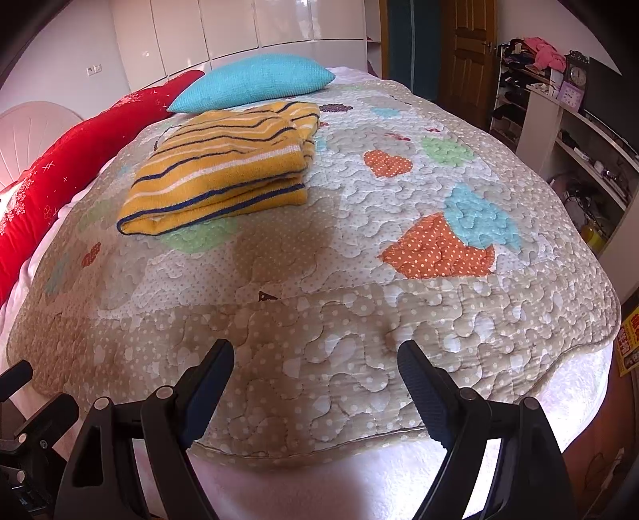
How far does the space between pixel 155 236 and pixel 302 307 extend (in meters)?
0.18

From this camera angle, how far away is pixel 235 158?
6.54 inches

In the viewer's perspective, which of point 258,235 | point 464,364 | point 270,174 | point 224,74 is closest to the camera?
point 464,364

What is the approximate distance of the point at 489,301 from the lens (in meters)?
0.14

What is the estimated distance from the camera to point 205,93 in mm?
445

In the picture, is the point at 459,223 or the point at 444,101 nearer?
the point at 459,223

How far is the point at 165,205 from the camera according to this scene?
0.609ft

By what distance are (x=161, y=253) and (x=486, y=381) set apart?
0.27 m

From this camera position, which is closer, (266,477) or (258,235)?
(266,477)

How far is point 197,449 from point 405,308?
15.0 cm

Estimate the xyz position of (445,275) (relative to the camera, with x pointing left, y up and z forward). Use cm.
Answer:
(-9.0, 0.1, 15.4)

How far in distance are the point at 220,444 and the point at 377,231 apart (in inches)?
7.12

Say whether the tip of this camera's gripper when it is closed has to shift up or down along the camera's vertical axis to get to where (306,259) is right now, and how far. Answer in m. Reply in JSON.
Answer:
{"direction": "up", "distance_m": 0.048}

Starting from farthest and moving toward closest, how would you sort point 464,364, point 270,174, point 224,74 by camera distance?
point 224,74 > point 270,174 > point 464,364

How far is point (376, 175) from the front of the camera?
0.23 m

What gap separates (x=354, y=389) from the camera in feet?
0.39

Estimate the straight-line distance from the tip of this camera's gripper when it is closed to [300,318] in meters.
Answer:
0.02

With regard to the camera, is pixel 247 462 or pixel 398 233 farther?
pixel 398 233

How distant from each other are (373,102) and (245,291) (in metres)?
0.48

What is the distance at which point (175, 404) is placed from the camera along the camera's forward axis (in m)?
0.06

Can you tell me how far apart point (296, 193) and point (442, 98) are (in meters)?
3.20

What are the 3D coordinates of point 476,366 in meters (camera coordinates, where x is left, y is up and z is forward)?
(-0.095, -0.053, 0.115)

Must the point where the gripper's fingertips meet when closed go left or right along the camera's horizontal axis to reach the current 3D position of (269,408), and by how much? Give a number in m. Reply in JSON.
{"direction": "left", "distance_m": 0.026}

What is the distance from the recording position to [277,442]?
0.10 metres

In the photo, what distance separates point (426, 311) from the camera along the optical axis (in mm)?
139

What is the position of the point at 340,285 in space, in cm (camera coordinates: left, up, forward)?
(-1.6, -0.6, 15.7)

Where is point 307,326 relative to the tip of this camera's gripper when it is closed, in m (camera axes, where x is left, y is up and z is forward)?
(0.006, 0.007, 0.013)
